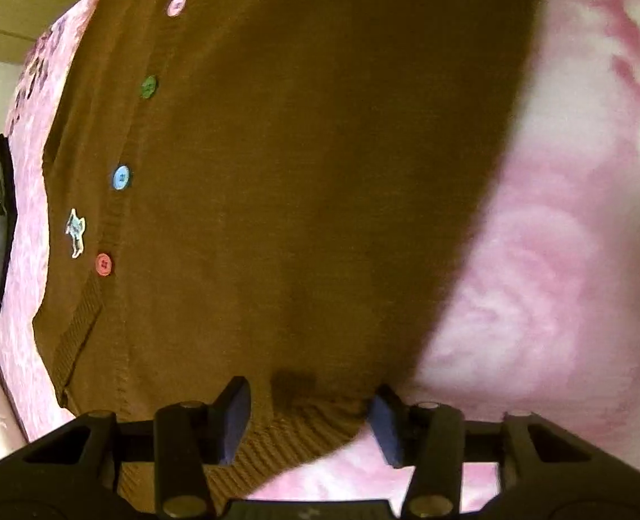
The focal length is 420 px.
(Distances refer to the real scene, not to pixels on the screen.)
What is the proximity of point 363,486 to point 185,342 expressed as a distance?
107 mm

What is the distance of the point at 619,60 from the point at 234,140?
0.14 metres

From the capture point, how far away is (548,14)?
0.298 feet

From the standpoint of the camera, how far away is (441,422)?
0.09m

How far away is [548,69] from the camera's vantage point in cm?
9.2

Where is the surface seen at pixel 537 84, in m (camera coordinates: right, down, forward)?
(0.058, -0.048, 0.094)

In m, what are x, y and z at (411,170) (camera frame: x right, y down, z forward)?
(0.027, -0.027, 0.119)

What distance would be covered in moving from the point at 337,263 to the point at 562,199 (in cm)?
7.1

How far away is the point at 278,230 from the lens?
0.15m

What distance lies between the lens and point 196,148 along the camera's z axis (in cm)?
18.5

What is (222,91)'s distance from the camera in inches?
6.84

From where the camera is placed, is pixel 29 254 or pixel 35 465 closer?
pixel 35 465

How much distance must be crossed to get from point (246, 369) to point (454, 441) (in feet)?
0.33

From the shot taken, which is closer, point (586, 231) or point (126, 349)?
point (586, 231)

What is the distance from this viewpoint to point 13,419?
21.23 inches

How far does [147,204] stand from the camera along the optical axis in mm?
216
